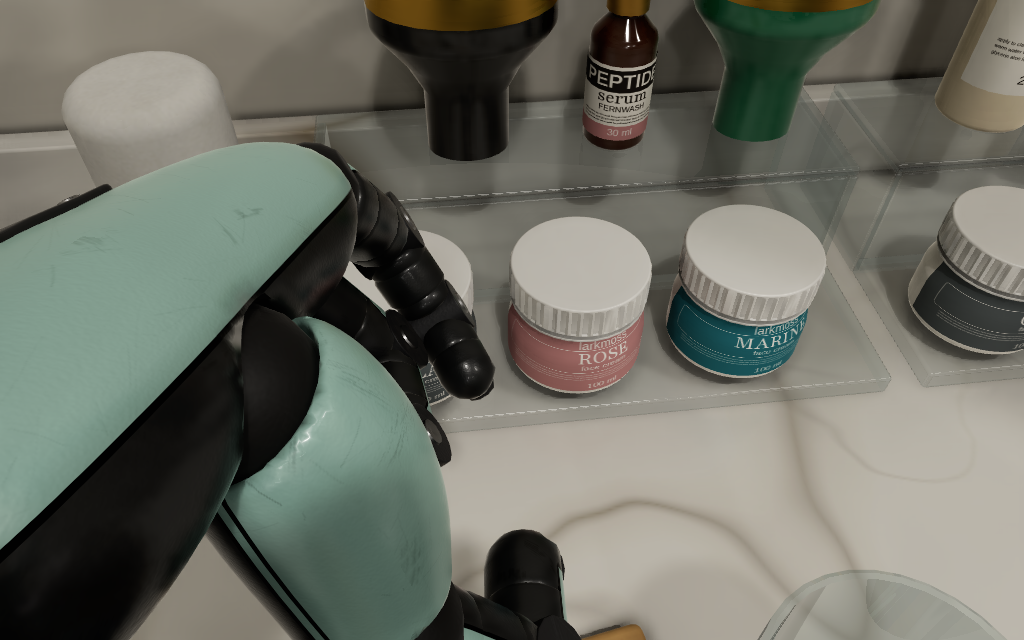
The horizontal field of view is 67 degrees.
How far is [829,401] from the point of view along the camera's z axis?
399 millimetres

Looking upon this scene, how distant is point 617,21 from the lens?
14.63 inches

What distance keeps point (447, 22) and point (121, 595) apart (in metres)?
0.310

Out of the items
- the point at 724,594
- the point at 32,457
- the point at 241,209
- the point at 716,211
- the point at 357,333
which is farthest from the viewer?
the point at 716,211

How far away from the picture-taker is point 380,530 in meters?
0.094

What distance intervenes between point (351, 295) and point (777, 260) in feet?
0.840

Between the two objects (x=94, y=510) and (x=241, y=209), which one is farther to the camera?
(x=241, y=209)

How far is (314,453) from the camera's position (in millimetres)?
87

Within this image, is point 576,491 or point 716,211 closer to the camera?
point 576,491

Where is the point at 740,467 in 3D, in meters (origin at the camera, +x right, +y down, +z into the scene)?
(0.110, 0.071, 0.372)

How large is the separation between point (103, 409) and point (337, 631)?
0.048 m

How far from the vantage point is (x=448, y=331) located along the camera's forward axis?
0.187 metres

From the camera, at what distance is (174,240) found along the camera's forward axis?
84 mm

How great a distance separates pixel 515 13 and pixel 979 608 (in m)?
0.324

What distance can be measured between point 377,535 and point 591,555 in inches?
10.40

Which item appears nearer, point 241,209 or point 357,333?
point 241,209

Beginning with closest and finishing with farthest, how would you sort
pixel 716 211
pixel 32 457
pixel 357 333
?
1. pixel 32 457
2. pixel 357 333
3. pixel 716 211

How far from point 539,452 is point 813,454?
13.4 cm

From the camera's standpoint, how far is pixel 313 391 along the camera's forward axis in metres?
0.090

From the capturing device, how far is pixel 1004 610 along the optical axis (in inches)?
12.79

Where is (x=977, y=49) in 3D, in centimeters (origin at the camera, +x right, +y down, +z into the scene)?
(24.6, -14.3, 40.7)

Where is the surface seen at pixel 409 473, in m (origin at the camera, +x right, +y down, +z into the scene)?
(-0.013, 0.019, 0.097)

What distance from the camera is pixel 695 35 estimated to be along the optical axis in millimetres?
465
